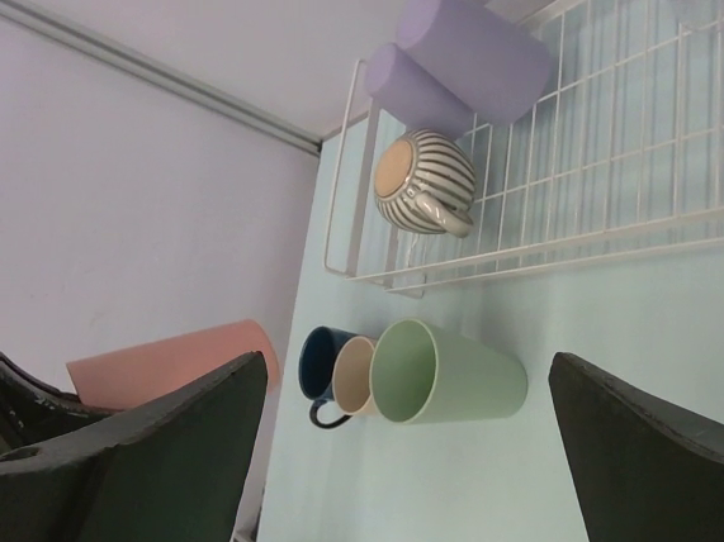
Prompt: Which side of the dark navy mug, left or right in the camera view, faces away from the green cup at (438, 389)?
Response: left

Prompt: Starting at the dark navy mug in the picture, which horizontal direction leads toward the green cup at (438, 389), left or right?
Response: right

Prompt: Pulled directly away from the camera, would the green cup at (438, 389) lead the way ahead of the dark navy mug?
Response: no

